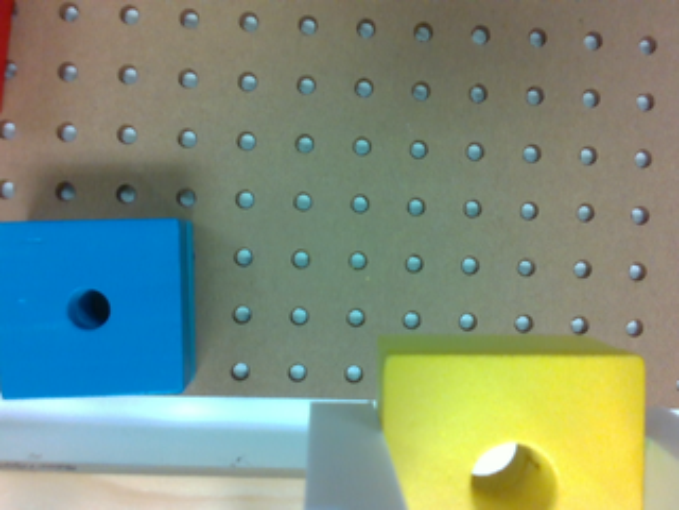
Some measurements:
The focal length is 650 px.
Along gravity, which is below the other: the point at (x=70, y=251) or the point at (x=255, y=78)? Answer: point at (x=255, y=78)
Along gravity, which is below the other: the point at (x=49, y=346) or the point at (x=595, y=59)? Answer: point at (x=595, y=59)
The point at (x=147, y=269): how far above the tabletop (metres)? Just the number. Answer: 0.029
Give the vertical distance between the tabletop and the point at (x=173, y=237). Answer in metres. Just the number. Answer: 0.030
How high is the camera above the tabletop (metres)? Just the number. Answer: 0.282
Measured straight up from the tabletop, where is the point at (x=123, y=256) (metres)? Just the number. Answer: 0.030
